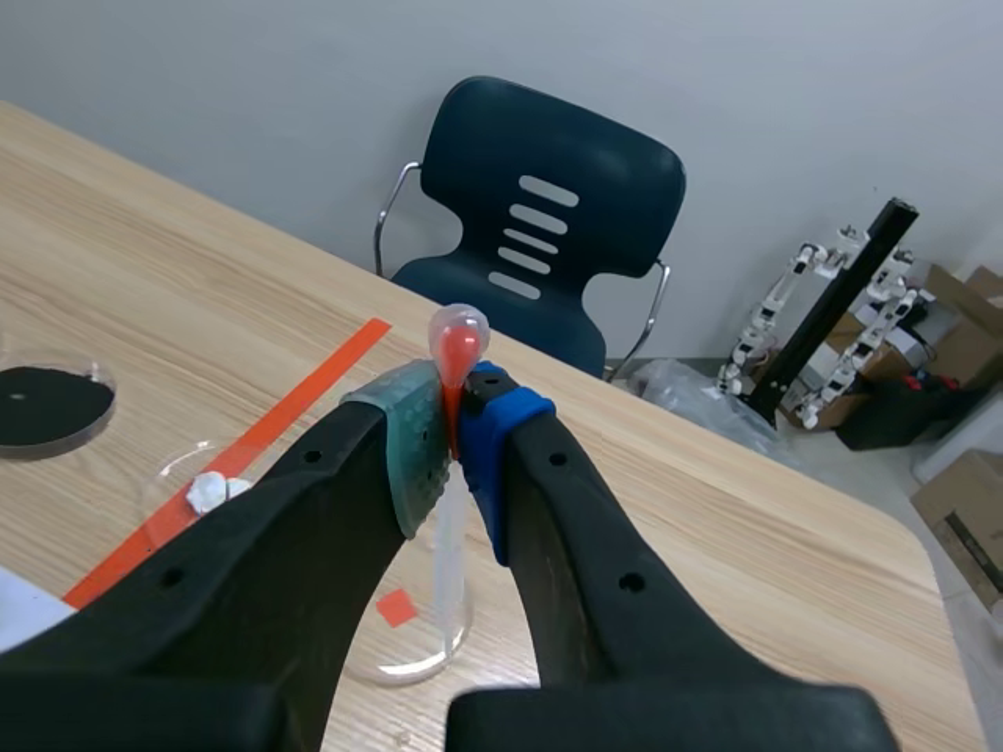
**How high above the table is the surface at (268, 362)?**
0 mm.

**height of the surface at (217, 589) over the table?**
278 mm.

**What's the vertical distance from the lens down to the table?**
342 mm.

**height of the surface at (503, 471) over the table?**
268 mm.

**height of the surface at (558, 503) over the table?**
284 mm.

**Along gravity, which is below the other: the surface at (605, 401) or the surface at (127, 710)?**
The surface at (605, 401).

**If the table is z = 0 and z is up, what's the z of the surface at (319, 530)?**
269 mm.

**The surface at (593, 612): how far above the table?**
289 mm.

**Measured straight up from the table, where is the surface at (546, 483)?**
283 mm.

